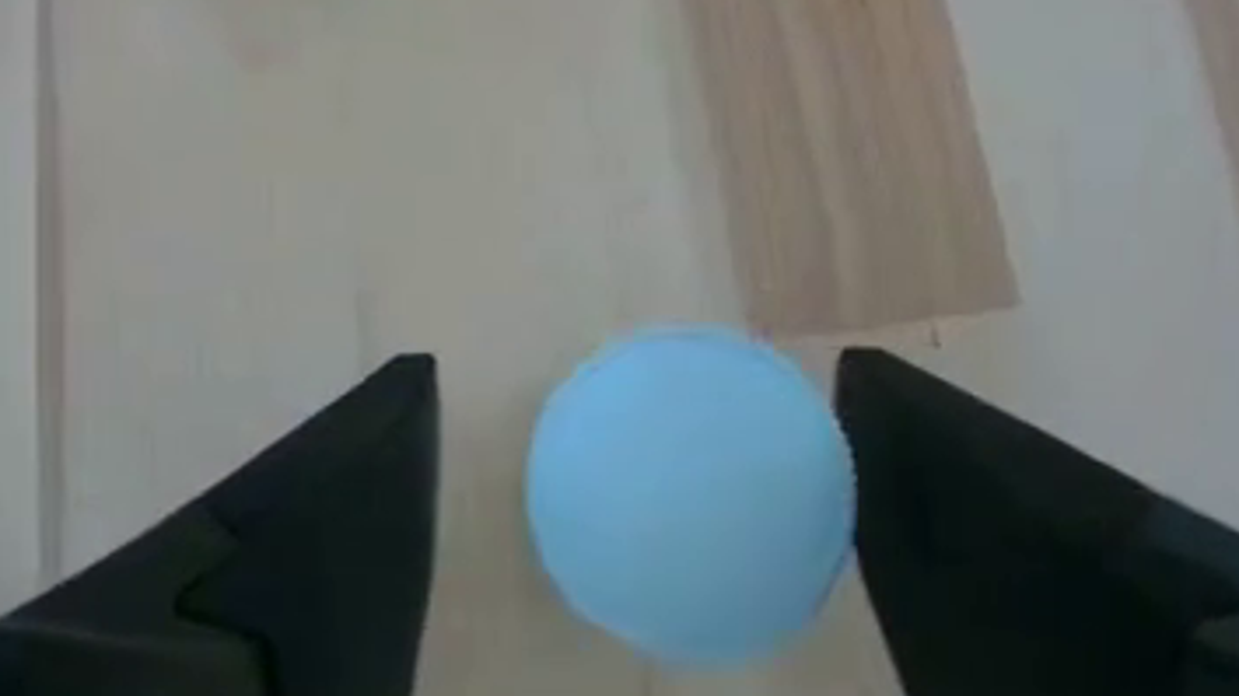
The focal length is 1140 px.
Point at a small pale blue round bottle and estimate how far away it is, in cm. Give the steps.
Position in the image: (687, 494)
Endpoints: (691, 327), (691, 666)
Size in the image = 666 - 327 = 339 px
Actual size ≈ 2.6 cm
Distance = focal length · actual size / size in the image = 1140 · 2.6 / 339 = 8.7 cm
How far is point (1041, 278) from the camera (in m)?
0.156
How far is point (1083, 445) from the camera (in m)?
0.149
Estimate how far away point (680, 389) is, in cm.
8.9
